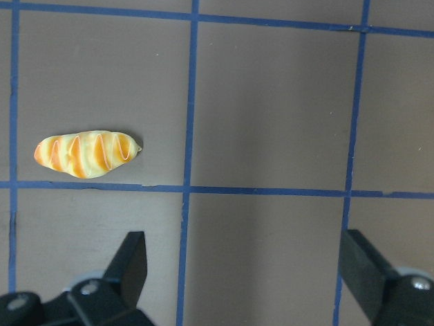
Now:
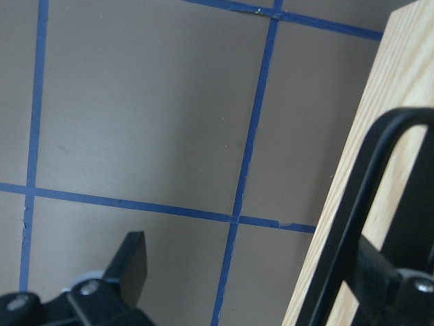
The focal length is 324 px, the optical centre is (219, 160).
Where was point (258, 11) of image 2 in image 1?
[350, 28]
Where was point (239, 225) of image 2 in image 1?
[351, 198]
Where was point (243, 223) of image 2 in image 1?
[354, 196]
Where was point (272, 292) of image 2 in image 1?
[383, 253]
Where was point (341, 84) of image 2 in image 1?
[419, 76]
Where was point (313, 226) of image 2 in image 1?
[411, 192]
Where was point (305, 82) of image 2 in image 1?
[391, 77]
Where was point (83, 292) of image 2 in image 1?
on the gripper
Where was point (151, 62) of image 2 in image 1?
[273, 76]
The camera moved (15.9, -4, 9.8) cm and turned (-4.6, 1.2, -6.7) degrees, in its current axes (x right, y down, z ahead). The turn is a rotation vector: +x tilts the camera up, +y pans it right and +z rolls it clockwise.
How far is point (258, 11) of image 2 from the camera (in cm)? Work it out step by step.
Same point in image 1: (350, 28)
Lens distortion: small
With the camera's turn undone = (350, 28) rotated by (4.6, -1.2, 6.7) degrees = (363, 14)
Disparity in x = 363 - 258 = 105 px
Pixels from centre = 363 - 219 = 144 px
Depth = (focal length * move right - pixels from centre * move ahead) / disparity = (324 * 15.9 - 144 * 9.8) / 105 = (5151.6 - 1411.2) / 105 = 3740.4 / 105 = 35.6 cm
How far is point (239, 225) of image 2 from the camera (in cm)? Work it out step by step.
Same point in image 1: (351, 198)
Lens distortion: small
With the camera's turn undone = (351, 198) rotated by (4.6, -1.2, 6.7) degrees = (338, 186)
Disparity in x = 338 - 239 = 99 px
Pixels from centre = 338 - 219 = 119 px
Depth = (focal length * move right - pixels from centre * move ahead) / disparity = (324 * 15.9 - 119 * 9.8) / 99 = (5151.6 - 1166.2) / 99 = 3985.4 / 99 = 40.3 cm
